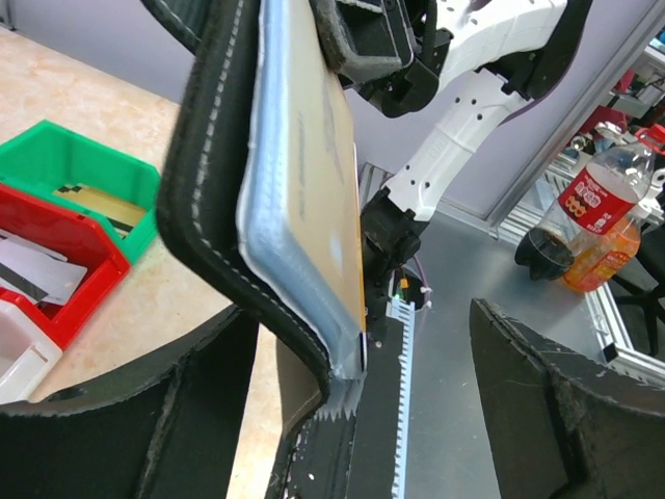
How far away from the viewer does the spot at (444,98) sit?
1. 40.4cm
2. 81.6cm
2
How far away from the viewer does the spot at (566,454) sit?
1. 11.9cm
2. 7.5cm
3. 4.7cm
2
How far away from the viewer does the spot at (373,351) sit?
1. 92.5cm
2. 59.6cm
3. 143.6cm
2
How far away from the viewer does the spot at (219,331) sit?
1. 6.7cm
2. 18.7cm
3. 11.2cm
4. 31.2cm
3
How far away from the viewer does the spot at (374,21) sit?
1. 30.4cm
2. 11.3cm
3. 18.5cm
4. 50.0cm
3
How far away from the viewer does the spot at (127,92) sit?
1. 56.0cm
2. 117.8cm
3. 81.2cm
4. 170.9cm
3
